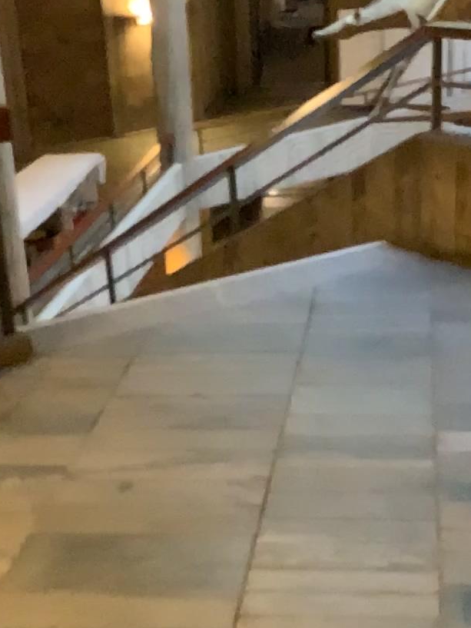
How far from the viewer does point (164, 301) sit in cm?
499

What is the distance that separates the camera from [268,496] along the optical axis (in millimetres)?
3351

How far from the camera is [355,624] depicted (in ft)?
8.93

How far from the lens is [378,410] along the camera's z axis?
386 centimetres

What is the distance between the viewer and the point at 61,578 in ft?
9.84
